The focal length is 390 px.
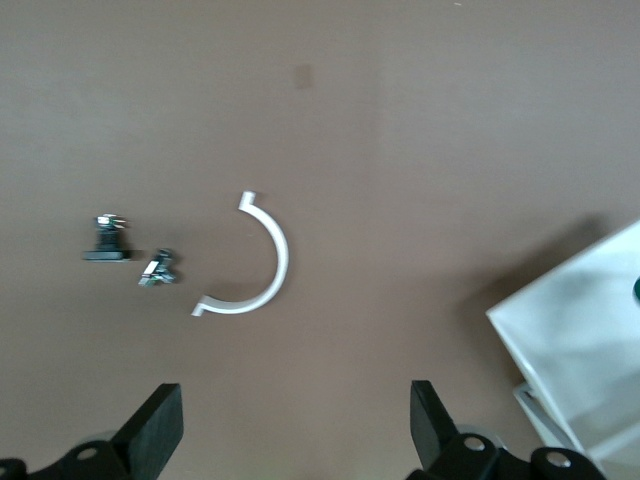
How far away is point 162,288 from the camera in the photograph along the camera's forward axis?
569mm

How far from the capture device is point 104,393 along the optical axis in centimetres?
60.5

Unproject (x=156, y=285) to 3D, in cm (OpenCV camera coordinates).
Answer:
(-24.5, 6.0, 56.7)

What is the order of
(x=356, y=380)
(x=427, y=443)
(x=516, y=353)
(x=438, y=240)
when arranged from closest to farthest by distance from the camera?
(x=427, y=443)
(x=516, y=353)
(x=438, y=240)
(x=356, y=380)

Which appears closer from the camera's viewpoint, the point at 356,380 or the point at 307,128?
the point at 307,128

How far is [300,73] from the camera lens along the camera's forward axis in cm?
50.6

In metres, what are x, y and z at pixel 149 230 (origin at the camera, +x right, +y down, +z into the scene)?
(-0.247, -0.020, 0.549)

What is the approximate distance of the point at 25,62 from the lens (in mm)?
496

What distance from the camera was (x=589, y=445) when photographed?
1.526 feet

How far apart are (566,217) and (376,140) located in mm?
298

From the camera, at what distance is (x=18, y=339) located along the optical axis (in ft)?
1.91

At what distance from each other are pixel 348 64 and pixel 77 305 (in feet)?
1.71

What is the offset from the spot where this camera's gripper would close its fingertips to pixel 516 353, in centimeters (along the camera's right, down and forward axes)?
(25.6, 7.7, 32.5)

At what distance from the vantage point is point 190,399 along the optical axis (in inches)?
24.01

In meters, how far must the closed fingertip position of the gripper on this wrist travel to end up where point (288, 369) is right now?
0.46

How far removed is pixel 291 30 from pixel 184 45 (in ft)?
0.46

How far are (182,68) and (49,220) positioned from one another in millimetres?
285

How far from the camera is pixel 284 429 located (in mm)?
625

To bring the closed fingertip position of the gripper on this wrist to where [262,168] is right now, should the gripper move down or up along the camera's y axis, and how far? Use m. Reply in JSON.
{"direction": "up", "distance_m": 0.166}

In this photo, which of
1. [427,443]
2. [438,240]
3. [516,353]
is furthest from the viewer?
[438,240]

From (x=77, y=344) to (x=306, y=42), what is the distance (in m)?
0.55

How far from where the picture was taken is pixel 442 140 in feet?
1.73

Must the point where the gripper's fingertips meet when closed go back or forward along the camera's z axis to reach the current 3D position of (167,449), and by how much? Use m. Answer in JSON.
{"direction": "back", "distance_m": 0.028}

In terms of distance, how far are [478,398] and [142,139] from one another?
636 mm

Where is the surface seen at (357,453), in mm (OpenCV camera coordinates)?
(57, 346, 638)

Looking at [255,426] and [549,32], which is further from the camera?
[255,426]

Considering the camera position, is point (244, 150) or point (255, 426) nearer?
point (244, 150)
